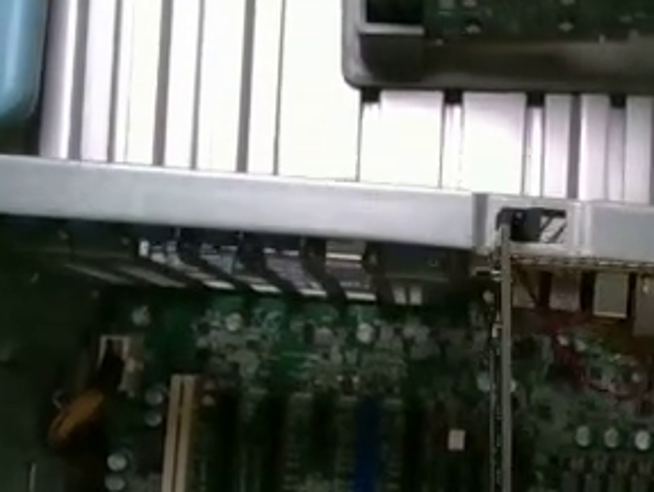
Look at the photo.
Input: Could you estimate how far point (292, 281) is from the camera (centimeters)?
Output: approximately 35.4 cm
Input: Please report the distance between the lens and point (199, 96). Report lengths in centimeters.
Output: approximately 44.5 cm
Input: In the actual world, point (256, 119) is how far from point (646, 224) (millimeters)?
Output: approximately 234 mm
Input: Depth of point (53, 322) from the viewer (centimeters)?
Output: approximately 36.4 cm
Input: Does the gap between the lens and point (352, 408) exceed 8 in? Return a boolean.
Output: true
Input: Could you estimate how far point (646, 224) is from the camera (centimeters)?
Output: approximately 24.9 cm
